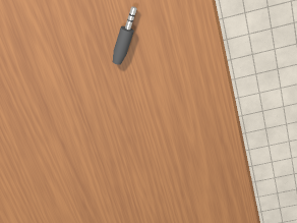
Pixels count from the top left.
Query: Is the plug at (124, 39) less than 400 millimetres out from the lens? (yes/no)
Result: yes
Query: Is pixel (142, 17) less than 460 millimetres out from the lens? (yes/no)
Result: yes
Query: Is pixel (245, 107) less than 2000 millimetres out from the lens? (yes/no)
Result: yes
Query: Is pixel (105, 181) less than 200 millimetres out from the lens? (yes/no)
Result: no
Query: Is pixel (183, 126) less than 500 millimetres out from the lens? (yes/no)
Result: yes
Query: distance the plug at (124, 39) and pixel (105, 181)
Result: About 11.1 centimetres, straight-line.
